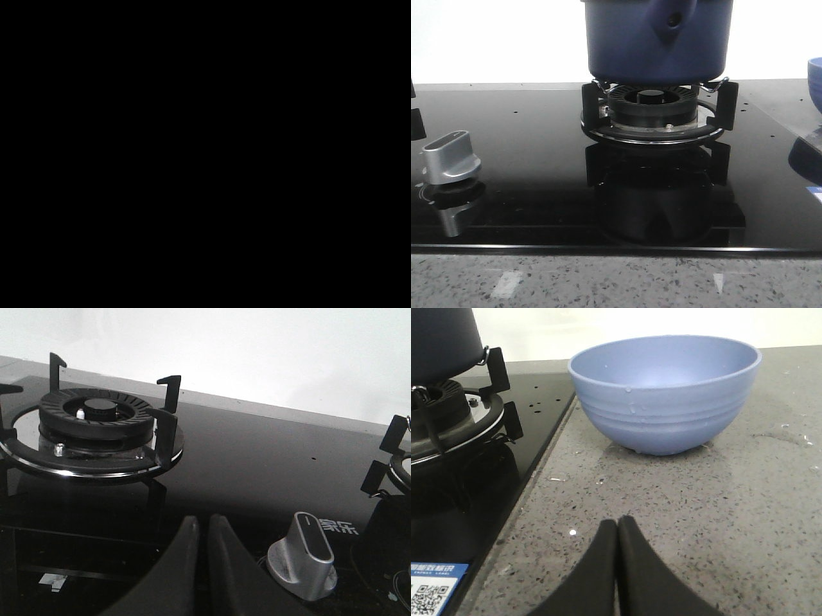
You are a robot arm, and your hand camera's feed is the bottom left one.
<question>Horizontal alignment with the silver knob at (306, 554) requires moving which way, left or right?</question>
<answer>Right, no doubt.</answer>
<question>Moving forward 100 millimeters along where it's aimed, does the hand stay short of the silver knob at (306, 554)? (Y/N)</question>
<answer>N</answer>
